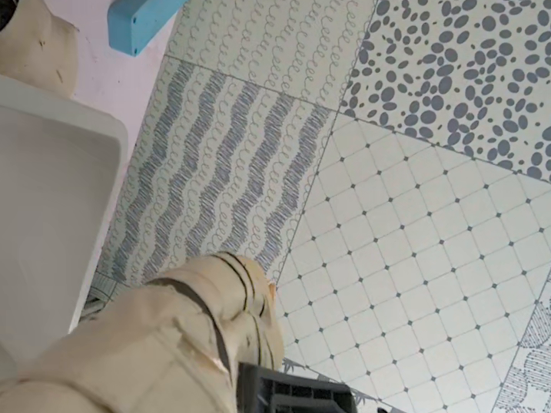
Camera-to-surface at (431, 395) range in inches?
Roughly 30.3 inches.
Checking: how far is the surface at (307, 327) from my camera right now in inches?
Roughly 31.2 inches.
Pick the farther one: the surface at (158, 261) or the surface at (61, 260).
The surface at (158, 261).
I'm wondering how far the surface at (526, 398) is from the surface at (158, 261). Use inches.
Roughly 22.2 inches.
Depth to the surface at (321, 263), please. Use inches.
Roughly 31.3 inches.
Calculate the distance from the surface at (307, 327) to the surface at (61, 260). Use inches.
Roughly 19.3 inches.
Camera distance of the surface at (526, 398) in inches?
Roughly 29.8 inches.
